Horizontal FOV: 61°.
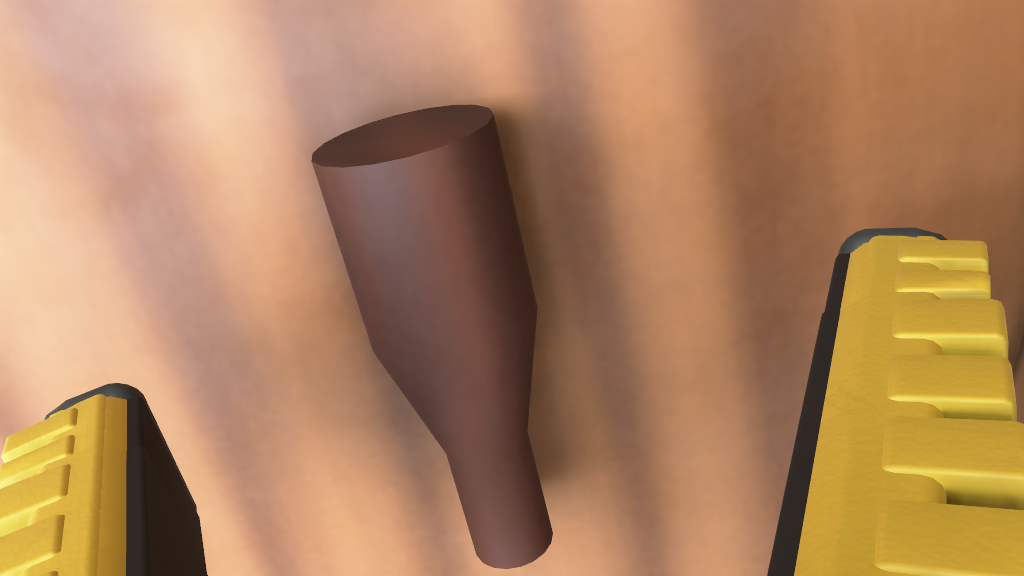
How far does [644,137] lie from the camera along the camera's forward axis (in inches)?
6.12

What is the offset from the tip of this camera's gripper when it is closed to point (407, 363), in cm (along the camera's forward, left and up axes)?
(0.3, 1.4, 0.3)

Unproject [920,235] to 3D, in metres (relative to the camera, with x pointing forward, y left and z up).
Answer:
(0.121, -0.057, 0.007)

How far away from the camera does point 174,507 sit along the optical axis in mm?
126

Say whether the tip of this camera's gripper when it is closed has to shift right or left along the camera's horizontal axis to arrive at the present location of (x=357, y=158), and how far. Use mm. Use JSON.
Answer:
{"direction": "left", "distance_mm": 21}

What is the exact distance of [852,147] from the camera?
0.512 ft

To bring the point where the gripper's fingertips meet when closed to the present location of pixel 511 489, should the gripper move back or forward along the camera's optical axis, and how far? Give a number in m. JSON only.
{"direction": "forward", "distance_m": 0.022}

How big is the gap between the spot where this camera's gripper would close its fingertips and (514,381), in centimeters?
1.1

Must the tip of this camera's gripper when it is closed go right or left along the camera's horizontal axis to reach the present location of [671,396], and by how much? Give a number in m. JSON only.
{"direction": "right", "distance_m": 0.035}

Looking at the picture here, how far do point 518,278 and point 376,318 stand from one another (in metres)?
0.024

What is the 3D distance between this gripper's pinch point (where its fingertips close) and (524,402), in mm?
18

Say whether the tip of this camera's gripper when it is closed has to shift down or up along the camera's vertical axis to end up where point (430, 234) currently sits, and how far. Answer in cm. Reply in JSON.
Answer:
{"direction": "up", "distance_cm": 2.4}

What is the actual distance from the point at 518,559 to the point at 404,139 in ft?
0.273

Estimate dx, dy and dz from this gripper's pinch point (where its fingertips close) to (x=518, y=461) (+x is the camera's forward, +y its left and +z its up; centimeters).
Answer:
(2.1, -0.4, -1.6)

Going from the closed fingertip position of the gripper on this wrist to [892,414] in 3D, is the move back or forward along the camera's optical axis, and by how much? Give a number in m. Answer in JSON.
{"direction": "back", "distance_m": 0.052}

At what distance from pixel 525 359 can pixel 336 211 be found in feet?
0.135

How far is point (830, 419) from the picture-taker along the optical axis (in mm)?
91

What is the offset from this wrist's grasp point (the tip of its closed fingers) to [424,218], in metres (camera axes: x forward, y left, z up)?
(-0.009, 0.010, 0.026)

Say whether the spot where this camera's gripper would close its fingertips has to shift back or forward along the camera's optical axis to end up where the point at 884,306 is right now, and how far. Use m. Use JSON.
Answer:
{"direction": "back", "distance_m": 0.033}

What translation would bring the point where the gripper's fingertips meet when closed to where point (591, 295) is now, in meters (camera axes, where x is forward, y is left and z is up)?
(0.029, -0.018, 0.014)
